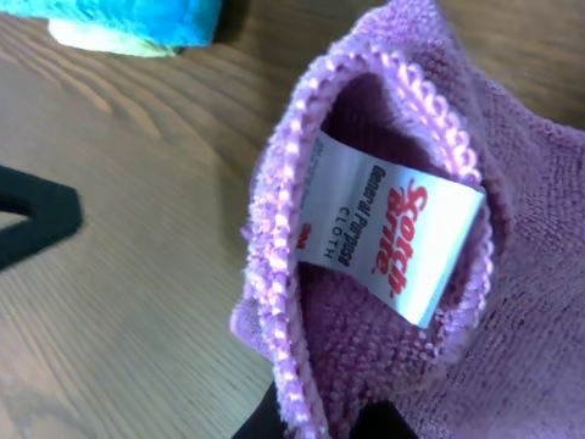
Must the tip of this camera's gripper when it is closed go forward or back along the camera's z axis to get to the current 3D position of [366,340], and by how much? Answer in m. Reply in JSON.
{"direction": "back", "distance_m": 0.020}

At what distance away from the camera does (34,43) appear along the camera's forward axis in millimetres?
374

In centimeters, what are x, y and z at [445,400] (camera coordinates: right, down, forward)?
(4.8, 5.6, 11.9)

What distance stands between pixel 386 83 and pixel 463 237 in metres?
0.030

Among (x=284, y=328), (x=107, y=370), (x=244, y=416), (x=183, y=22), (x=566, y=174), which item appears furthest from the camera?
(x=107, y=370)

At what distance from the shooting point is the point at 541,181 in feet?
0.389

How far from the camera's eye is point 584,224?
0.391ft

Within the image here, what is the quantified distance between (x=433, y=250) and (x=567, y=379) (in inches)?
3.88

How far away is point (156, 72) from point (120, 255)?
128 millimetres

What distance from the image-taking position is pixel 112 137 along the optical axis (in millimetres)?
294

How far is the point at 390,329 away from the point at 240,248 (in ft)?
0.498

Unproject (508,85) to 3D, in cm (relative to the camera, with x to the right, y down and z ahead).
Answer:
(9.3, -5.7, 16.1)

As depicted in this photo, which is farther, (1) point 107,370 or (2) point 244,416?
(1) point 107,370

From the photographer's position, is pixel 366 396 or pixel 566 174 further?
pixel 566 174

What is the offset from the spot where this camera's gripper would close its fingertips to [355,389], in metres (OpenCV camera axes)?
(0.003, -0.006, -0.030)

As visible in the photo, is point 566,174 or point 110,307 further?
point 110,307

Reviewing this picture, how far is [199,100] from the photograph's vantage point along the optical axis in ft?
0.838

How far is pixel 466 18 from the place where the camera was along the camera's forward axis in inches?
6.88

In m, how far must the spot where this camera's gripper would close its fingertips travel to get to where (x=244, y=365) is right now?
0.124

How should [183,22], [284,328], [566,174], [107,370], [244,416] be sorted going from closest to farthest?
[284,328], [566,174], [244,416], [183,22], [107,370]

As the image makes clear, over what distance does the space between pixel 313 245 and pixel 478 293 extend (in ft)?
0.107

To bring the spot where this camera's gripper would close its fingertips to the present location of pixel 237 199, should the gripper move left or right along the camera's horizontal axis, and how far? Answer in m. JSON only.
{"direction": "left", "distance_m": 0.039}

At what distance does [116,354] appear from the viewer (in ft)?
0.839

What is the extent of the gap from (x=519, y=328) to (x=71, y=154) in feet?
1.061

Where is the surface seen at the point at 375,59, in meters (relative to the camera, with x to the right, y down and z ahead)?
(0.014, -0.027, 0.066)

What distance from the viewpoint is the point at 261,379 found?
20.1cm

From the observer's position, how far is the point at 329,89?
0.217 ft
